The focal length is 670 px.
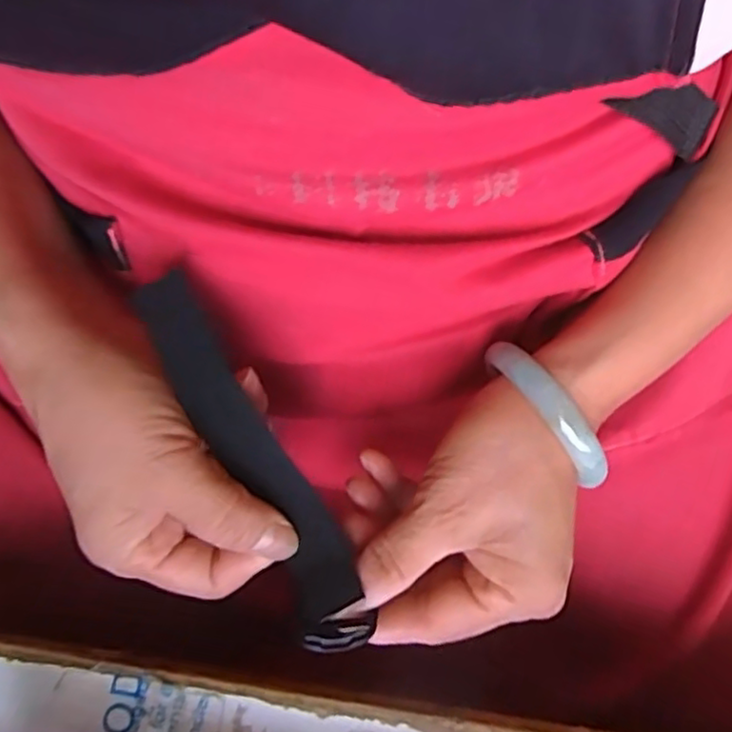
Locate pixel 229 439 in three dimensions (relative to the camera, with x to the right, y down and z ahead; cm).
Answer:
(-5.2, 2.8, 26.5)

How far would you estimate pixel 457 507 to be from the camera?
25.2 cm

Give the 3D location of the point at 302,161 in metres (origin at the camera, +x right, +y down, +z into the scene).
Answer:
(-0.022, -0.072, 0.234)

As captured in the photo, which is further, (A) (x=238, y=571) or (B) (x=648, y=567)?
(B) (x=648, y=567)

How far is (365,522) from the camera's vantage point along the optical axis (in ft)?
0.931

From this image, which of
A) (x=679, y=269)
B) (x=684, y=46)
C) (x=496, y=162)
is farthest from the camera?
(x=679, y=269)

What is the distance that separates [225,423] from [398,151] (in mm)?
121

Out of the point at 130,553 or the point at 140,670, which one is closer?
the point at 130,553

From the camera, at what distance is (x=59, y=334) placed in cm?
24.7

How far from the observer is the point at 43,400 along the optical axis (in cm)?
24.6

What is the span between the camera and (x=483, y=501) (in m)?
0.250

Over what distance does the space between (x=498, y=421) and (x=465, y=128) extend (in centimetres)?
10.7

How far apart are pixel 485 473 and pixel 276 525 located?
0.269 ft

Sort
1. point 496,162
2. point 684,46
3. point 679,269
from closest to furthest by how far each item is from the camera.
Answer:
point 684,46 < point 496,162 < point 679,269

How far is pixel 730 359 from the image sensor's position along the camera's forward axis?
33.2cm

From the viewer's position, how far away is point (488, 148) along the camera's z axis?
235 mm

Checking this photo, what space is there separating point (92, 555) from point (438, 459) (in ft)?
0.438

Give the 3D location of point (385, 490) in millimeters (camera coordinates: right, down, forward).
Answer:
(9, 54, 295)

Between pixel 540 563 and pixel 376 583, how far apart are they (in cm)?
6.2

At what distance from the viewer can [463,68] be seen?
17.6 centimetres

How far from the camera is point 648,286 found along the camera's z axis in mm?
264

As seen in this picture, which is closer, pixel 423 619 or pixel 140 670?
pixel 423 619

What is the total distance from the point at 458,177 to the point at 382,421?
144mm
